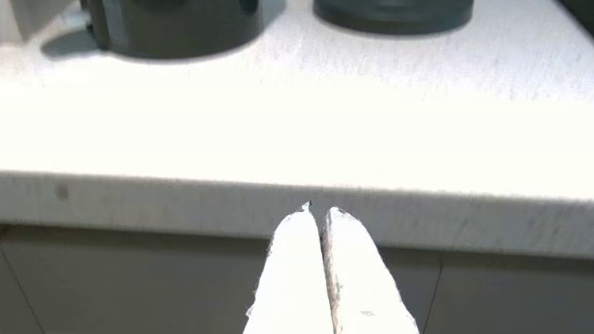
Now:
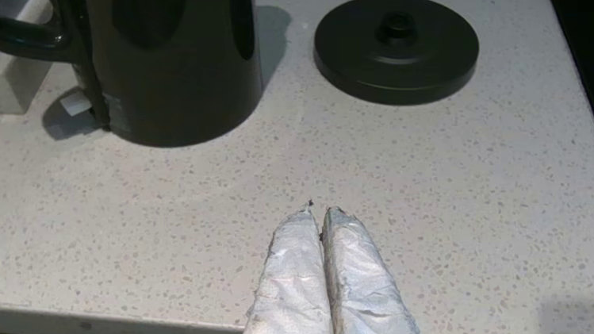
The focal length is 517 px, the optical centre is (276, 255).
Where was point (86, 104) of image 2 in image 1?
[84, 18]
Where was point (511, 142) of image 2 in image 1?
[514, 59]
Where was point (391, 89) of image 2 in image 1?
[391, 18]
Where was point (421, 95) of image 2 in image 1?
[421, 26]
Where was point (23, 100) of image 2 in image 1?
[23, 29]
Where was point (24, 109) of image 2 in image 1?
[23, 38]
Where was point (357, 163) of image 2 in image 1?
[359, 71]
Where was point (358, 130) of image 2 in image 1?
[360, 52]
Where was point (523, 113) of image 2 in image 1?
[524, 42]
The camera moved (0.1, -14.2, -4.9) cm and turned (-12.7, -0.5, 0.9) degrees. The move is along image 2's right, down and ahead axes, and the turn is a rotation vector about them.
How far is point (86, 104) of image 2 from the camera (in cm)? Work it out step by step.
Same point in image 1: (84, 18)
Lens distortion: small
With the camera's turn undone = (84, 18) rotated by (12.7, 0.5, -0.9) degrees = (57, -134)
Parallax in y = -134 - 104 = -238 px
Pixels from centre = -134 - 255 = -389 px
Depth = (focal length * move down - pixels from centre * move ahead) / parallax = (517 * (-14.2) - (-389) * (-4.9)) / (-238) = (-7341.4 - 1906.1) / (-238) = -9247.5 / (-238) = 38.9 cm
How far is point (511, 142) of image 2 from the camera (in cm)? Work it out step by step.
Same point in image 1: (514, 59)
Lens distortion: small
With the camera's turn undone = (514, 59) rotated by (12.7, 0.5, -0.9) degrees = (545, -92)
Parallax in y = -92 - 142 = -234 px
Pixels from centre = -92 - 255 = -347 px
Depth = (focal length * move down - pixels from centre * move ahead) / parallax = (517 * (-14.2) - (-347) * (-4.9)) / (-234) = (-7341.4 - 1700.3) / (-234) = -9041.7 / (-234) = 38.6 cm
